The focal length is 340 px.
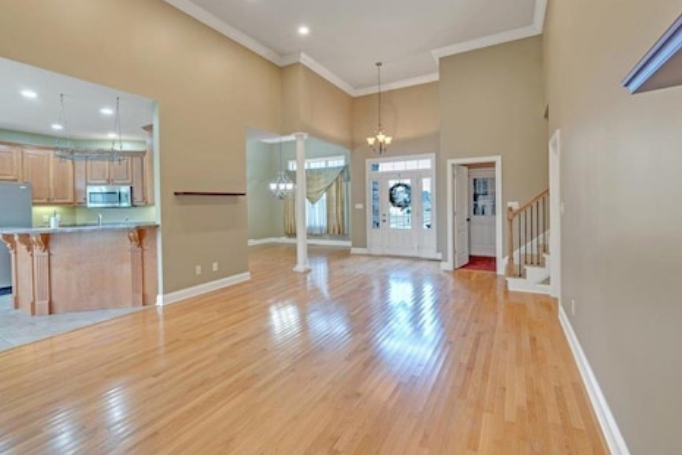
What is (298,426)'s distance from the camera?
7.38 feet

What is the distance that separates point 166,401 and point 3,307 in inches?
164

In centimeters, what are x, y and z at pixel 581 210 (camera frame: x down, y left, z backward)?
(-15, -197, -290)

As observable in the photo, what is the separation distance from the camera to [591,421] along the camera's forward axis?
7.51 feet

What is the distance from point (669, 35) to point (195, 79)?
5485 mm

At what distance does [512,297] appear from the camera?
5095mm

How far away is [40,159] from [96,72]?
12.7ft

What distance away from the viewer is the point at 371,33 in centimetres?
584

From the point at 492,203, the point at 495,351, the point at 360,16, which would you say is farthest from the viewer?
the point at 492,203

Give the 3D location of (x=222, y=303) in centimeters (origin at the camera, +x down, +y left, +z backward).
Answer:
(104, 170, -488)

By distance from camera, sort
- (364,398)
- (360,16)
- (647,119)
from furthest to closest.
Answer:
(360,16)
(364,398)
(647,119)

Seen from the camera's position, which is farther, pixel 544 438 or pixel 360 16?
pixel 360 16

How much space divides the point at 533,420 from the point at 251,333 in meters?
2.63

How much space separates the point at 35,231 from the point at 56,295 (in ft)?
2.99

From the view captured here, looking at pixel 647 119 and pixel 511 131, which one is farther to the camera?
pixel 511 131

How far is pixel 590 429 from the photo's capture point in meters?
2.22

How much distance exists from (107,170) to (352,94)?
235 inches

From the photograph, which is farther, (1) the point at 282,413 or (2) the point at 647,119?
(1) the point at 282,413

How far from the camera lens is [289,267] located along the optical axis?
753 cm

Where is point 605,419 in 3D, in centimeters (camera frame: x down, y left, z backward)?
(113, -157, -220)

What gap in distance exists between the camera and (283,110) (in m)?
6.87

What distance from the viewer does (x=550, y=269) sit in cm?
510

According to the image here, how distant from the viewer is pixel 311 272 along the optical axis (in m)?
7.11
